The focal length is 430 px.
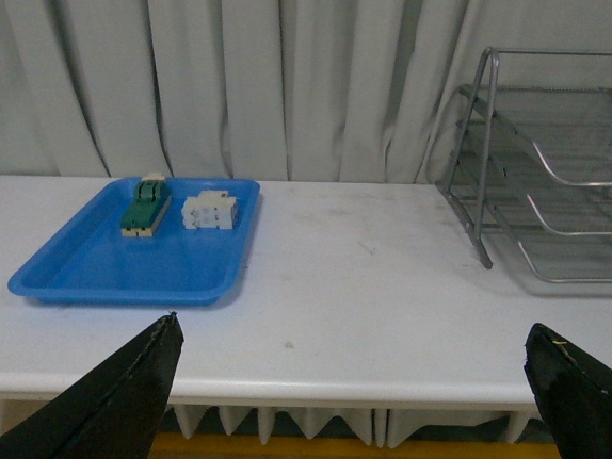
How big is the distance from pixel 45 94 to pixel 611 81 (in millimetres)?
896

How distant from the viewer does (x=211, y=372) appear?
1.349 ft

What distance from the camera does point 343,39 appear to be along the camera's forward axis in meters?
0.66

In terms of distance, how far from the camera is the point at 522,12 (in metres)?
0.61

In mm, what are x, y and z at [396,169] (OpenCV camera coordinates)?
(161, -107, 763)

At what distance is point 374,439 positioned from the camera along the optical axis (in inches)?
42.32

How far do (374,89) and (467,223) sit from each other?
25.5cm

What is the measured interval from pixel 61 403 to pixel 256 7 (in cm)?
65.1

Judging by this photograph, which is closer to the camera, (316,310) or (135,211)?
(316,310)

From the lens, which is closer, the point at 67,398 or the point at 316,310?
the point at 67,398

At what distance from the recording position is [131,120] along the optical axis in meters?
0.72

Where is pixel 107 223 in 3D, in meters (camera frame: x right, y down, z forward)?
(-0.305, -0.010, 0.653)

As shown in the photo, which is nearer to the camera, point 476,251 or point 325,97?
point 476,251

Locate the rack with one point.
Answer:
(544, 171)

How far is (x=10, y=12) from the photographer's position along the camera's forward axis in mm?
624

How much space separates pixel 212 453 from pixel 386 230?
2.713 ft

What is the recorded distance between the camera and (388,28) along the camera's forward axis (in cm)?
62.2

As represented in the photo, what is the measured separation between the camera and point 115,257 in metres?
0.58
